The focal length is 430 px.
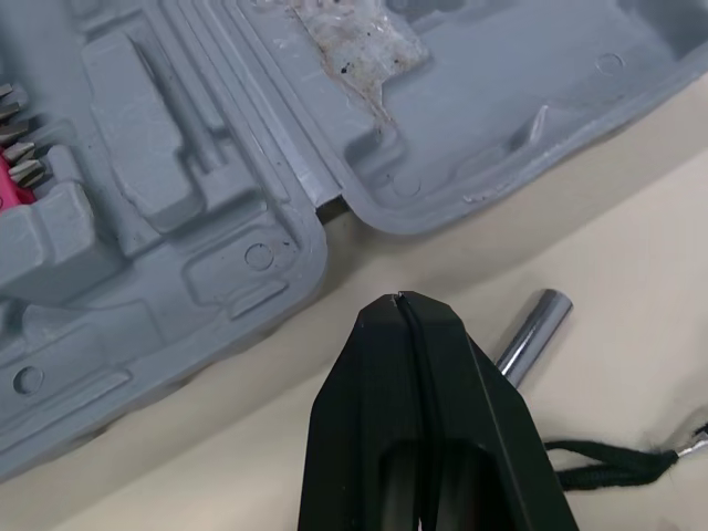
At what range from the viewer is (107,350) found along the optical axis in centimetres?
11.3

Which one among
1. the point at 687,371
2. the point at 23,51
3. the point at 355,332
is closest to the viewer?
the point at 355,332

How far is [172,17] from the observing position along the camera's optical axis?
0.426 ft

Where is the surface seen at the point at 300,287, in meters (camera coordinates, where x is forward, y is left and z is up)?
(0.104, 0.014, -0.005)

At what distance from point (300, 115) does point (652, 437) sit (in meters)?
0.12

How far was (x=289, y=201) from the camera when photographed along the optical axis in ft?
0.36

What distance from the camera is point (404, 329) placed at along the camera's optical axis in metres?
0.08

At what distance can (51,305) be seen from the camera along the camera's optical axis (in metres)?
0.12

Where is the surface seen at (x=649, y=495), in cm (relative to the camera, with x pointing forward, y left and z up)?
(10.2, -6.9, -5.4)

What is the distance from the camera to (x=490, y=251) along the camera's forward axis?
122 millimetres

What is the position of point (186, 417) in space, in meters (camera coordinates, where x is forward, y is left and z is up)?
(0.114, 0.045, -0.040)

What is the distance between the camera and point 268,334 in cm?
11.9

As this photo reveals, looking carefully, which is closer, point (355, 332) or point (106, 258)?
point (355, 332)

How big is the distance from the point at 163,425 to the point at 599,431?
111 millimetres

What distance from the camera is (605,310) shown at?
4.58 inches

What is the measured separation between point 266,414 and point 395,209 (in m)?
0.06

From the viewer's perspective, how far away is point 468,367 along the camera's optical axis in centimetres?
6.8

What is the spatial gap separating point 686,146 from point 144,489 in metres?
0.18

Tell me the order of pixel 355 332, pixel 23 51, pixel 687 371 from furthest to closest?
pixel 23 51, pixel 687 371, pixel 355 332

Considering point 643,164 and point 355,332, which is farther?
point 643,164

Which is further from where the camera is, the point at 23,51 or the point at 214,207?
the point at 23,51

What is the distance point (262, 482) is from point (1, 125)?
129 millimetres

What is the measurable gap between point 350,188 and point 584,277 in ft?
0.23
